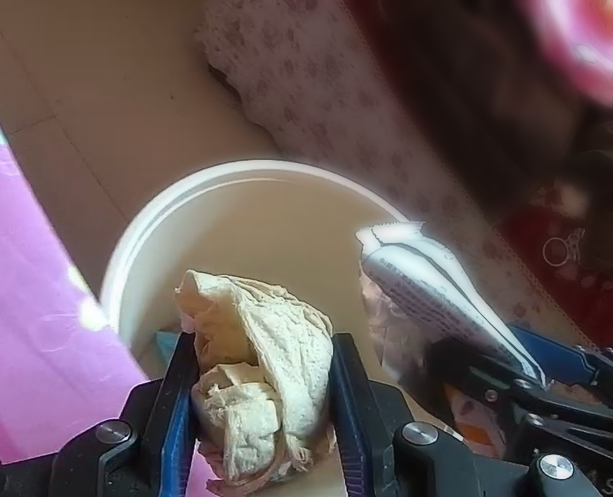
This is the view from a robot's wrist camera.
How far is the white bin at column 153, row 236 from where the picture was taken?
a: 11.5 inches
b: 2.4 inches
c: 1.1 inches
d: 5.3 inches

a

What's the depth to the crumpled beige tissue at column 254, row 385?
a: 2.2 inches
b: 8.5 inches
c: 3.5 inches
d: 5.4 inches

c

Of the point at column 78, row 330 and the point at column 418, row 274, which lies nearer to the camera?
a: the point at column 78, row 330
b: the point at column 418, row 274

a

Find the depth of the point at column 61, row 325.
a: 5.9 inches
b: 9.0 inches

a

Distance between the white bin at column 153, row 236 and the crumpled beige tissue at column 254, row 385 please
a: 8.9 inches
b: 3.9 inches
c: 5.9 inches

a

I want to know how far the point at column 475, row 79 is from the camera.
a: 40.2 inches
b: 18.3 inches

b

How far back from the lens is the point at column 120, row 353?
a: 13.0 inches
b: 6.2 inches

b

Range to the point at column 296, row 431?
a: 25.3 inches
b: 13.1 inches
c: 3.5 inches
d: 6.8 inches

c

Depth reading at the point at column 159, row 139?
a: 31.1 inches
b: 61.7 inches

a

